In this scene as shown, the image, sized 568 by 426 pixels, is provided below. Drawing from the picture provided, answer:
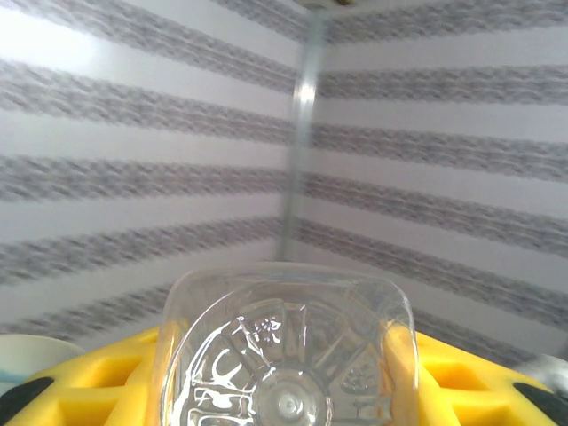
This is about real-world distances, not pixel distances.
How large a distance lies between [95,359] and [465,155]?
793 mm

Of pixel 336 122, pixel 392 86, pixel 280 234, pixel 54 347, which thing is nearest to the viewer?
pixel 54 347

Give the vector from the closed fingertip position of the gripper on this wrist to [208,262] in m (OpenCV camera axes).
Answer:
(-0.171, 0.079, 0.758)

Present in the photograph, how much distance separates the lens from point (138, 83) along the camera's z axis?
0.625m

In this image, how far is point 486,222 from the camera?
70.6cm

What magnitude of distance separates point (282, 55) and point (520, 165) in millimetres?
589

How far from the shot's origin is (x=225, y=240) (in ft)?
2.884

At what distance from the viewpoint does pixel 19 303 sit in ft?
1.841

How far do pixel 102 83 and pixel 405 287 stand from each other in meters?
0.754

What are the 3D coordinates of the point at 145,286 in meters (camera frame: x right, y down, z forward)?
(-0.280, 0.148, 0.732)

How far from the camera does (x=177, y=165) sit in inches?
28.52

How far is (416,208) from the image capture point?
0.795 meters

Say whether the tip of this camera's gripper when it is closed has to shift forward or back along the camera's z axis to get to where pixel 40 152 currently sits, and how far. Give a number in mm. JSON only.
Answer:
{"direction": "forward", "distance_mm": 441}

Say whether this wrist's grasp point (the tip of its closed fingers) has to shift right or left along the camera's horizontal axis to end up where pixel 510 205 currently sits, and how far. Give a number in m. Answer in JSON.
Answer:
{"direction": "right", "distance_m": 0.455}

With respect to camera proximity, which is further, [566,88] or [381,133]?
[381,133]

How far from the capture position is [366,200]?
87.3 centimetres

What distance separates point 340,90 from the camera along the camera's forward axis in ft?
2.938

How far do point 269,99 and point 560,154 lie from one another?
0.617 m

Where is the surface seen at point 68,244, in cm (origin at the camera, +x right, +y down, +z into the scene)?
(-36.2, 4.9, 59.8)

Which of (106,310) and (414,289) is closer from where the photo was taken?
(106,310)

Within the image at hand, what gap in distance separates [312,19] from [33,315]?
909 mm

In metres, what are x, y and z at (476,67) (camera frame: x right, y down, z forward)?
(0.399, -0.300, 0.696)

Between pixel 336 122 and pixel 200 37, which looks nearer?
pixel 200 37

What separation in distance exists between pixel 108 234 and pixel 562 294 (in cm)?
84.7

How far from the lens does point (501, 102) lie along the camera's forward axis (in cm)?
67.2

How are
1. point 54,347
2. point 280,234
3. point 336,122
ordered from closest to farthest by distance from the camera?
point 54,347 → point 336,122 → point 280,234

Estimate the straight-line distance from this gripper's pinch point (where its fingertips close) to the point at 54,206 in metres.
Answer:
0.602
